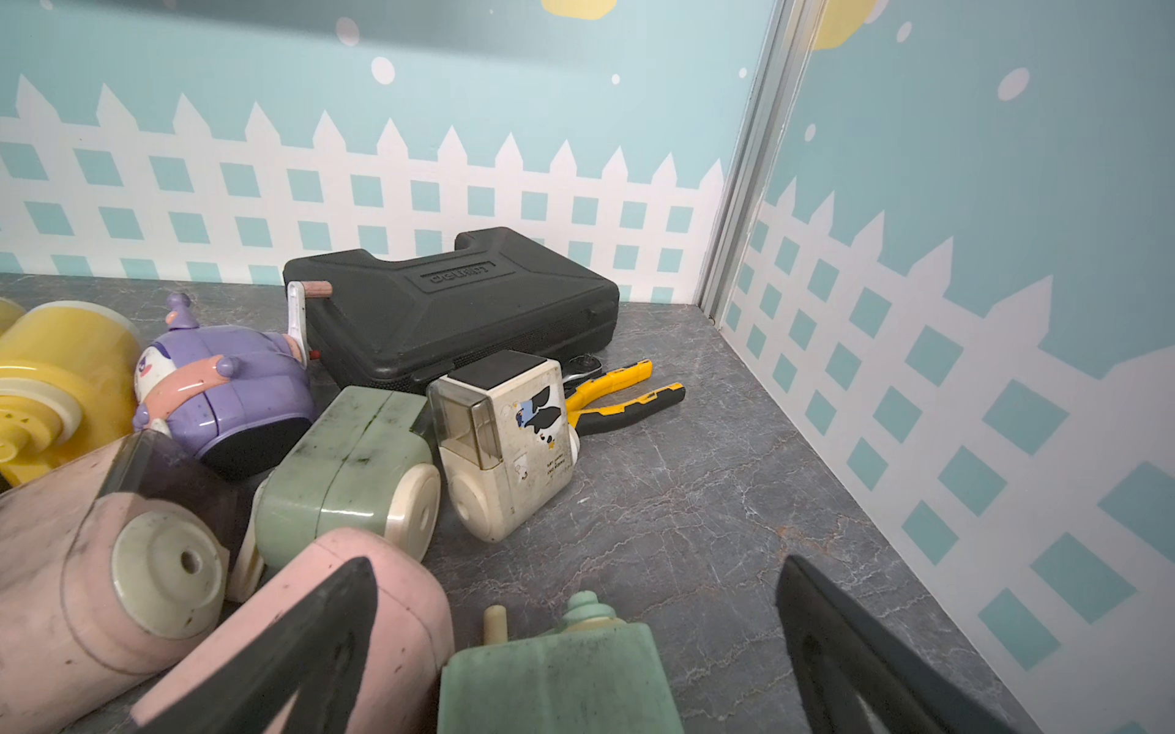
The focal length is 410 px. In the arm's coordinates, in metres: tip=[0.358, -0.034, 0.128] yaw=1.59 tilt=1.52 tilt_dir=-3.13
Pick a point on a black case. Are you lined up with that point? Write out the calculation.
Black case: pixel (457, 304)
Spot straight below the gripper: (559, 726)
Offset right in the picture ≈ -0.091 m
Offset up in the picture ≈ 0.237 m
Picture right, in the arm's axes = (cos(yaw), sin(yaw)) = (cos(1.59), sin(1.59)) = (-0.019, 1.000)
Picture up, in the arm's axes = (-sin(yaw), cos(yaw)) = (-1.000, -0.019)
Move = offset right × picture right + offset up × picture up = -0.091 × (-0.019, 1.000) + 0.237 × (-1.000, -0.019) = (-0.235, -0.096) m
Target = tip + move = (0.358, -0.034) + (-0.235, -0.096) = (0.123, -0.130) m
Length of the move = √((-0.235)² + (-0.096)²) = 0.254 m
Lined up (within 0.02 m)? 0.254 ≥ 0.02, so no
